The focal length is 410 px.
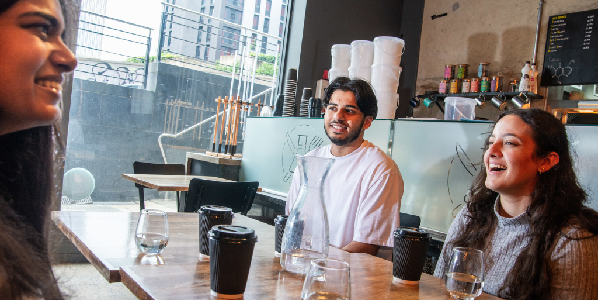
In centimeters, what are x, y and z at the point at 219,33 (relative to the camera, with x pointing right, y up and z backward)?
(-72, 106, -370)

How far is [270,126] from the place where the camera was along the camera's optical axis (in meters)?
3.27

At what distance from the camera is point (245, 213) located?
8.07 ft

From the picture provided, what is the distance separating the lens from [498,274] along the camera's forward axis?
124 cm

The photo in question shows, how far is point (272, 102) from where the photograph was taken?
13.6 feet

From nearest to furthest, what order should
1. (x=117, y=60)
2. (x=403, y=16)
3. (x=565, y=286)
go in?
(x=565, y=286) → (x=117, y=60) → (x=403, y=16)

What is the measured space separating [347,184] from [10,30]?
172cm

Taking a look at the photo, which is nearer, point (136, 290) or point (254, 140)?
point (136, 290)

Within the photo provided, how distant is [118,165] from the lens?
3.18 m

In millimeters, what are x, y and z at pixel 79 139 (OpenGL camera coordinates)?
(-1603, 77, -2984)

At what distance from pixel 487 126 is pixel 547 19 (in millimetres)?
2774

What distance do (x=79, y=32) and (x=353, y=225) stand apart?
1.63m

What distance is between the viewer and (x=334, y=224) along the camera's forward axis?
5.91ft

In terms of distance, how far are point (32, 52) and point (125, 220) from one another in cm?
117

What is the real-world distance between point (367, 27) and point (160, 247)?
3.90 meters

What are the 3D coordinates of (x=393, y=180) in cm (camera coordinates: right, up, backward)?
(41, -13, -178)

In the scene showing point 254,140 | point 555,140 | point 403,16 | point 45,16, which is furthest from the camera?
point 403,16

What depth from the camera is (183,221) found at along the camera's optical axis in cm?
136

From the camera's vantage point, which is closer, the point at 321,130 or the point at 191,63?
the point at 321,130

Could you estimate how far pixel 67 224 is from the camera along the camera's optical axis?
13.8 inches

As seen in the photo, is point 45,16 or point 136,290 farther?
point 136,290

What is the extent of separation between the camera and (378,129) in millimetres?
2381

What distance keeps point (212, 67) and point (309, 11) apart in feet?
3.50
